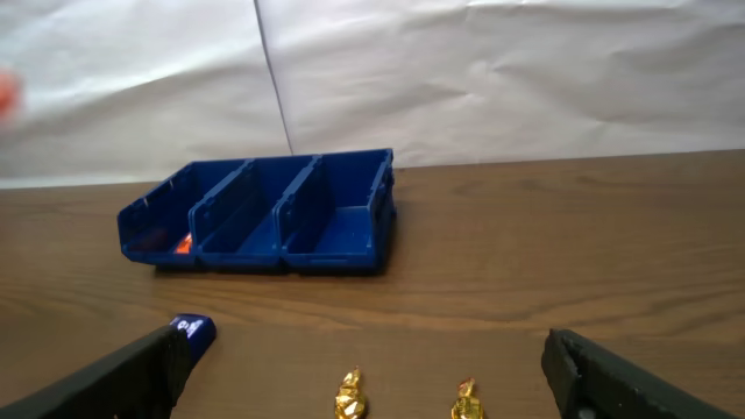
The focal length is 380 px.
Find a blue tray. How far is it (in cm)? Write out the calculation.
Pixel: (296, 211)
Edges: (118, 220), (393, 208)
Span in the image = √((393 − 118)² + (220 − 208)²) = 275 px
Actual span ≈ 31.6 cm
Distance from the camera = focal length × actual span / span in the image = 380 × 31.6 / 275 = 43.7 cm
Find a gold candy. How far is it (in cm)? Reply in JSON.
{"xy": [350, 397], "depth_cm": 26.9}
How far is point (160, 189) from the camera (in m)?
0.480
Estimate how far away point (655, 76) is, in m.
0.496
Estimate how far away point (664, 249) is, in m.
0.367
